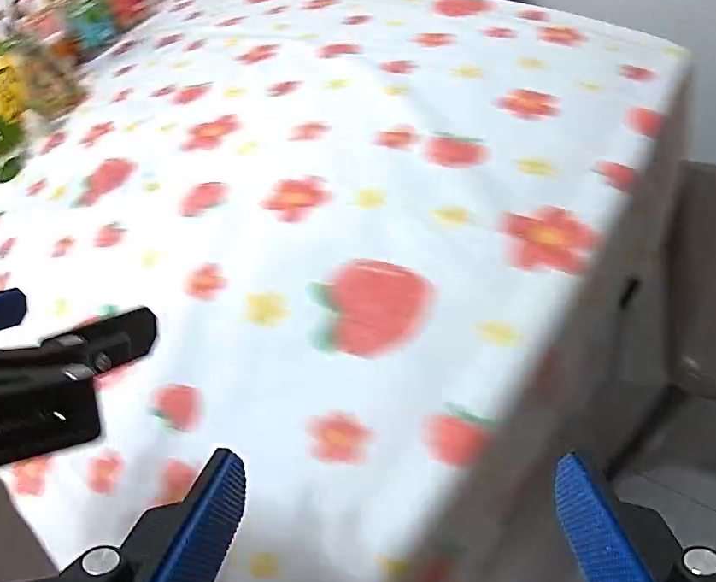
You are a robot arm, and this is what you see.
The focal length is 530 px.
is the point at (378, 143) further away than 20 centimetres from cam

yes

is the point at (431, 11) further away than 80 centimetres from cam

no

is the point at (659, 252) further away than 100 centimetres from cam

no

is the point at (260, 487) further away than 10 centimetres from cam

yes

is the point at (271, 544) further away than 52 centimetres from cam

no

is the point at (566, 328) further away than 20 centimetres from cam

yes

